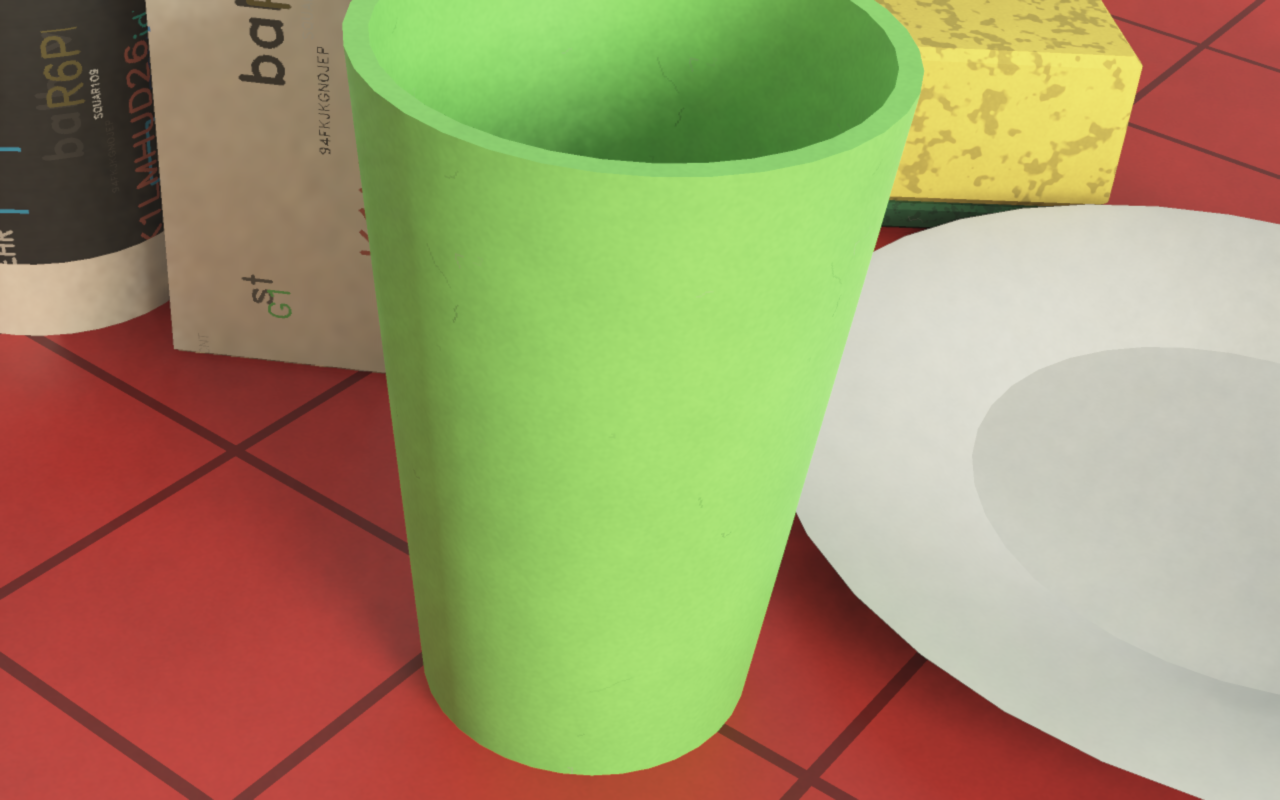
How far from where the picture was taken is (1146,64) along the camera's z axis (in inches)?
18.59

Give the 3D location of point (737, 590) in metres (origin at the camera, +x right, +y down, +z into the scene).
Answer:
(0.013, 0.025, 0.246)

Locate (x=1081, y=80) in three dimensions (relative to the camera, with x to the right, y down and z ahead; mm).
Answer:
(89, -64, 375)

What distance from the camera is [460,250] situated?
0.681ft

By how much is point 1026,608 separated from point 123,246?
0.171 meters

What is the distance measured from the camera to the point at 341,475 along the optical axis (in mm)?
311

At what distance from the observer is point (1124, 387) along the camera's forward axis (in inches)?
13.52

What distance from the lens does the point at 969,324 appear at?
0.346 metres

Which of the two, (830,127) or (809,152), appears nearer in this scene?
(809,152)

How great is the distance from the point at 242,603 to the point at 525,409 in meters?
0.086

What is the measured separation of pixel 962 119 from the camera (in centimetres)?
37.9

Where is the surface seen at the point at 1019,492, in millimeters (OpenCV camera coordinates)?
(64, 16, 315)

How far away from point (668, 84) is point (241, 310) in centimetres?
10.8

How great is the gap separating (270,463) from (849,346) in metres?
0.103

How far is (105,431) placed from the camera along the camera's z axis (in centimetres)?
31.6

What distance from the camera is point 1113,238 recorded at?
371 millimetres

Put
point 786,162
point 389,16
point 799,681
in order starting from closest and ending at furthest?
point 786,162, point 389,16, point 799,681

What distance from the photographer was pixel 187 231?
0.321 metres

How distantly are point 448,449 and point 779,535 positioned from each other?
0.048m

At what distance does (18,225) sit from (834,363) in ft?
0.533

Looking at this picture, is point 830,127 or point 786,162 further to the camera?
point 830,127

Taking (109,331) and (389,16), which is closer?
(389,16)

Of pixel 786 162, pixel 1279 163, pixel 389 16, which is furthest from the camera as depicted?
pixel 1279 163
